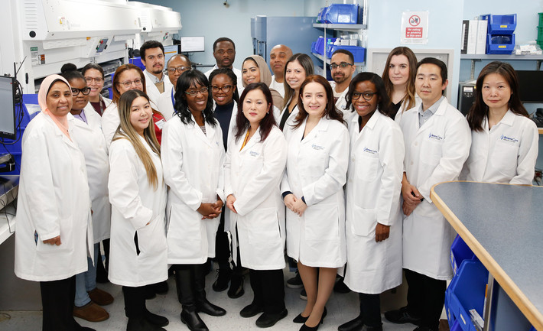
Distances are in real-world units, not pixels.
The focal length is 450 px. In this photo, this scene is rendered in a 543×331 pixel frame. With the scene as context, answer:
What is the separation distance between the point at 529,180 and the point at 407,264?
0.70 meters

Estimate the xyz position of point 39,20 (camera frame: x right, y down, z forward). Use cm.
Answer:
(-152, -95, 294)

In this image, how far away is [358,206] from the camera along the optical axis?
7.18 ft

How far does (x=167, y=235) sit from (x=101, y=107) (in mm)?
992

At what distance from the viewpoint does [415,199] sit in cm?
220

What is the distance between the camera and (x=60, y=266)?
2.07m

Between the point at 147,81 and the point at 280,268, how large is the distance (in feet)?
5.62

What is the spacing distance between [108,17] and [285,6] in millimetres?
5670

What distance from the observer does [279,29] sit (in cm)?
599

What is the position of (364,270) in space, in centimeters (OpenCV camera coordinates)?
(46, 52, 222)

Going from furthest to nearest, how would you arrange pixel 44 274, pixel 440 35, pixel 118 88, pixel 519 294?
pixel 440 35 → pixel 118 88 → pixel 44 274 → pixel 519 294

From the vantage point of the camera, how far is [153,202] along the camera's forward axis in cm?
223

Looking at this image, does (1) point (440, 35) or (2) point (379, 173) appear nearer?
(2) point (379, 173)

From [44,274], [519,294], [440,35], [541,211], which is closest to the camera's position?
[519,294]

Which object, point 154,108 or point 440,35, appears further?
point 440,35

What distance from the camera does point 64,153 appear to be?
2.03m

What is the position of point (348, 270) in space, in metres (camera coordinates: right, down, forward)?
(0.39, 0.53, 2.29)

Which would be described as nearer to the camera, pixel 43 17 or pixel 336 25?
pixel 43 17

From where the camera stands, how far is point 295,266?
3014mm

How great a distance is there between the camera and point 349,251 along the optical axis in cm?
227

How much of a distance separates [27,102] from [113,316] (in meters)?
1.35

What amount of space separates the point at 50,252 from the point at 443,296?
1928 millimetres

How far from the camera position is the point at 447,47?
357cm
